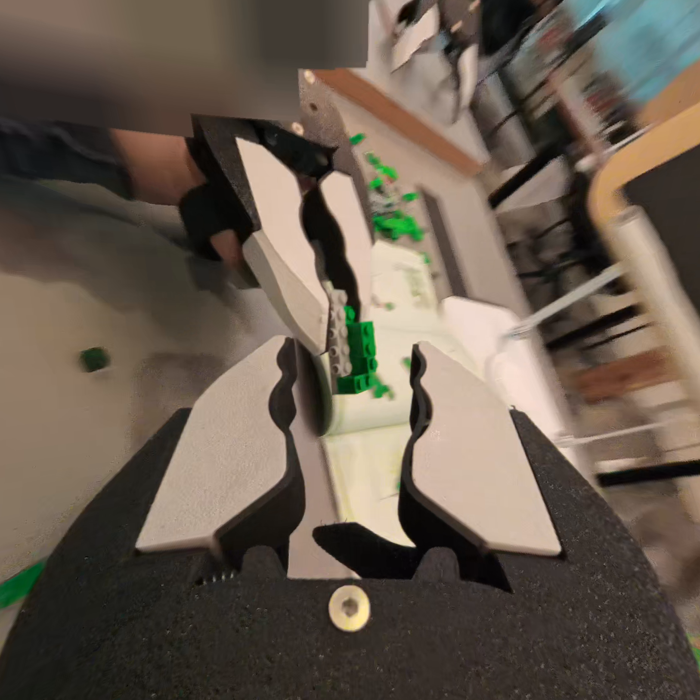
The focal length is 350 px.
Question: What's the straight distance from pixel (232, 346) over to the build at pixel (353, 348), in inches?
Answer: My estimate is 4.0 in.

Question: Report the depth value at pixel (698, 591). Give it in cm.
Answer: Around 209.6 cm.

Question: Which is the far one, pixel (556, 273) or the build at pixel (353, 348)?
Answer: Looks like pixel (556, 273).

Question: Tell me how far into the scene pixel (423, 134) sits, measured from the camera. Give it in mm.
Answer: It's about 533 mm away.

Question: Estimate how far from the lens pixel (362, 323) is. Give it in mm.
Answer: About 155 mm.

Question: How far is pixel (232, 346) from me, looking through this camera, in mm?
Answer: Maybe 225 mm.

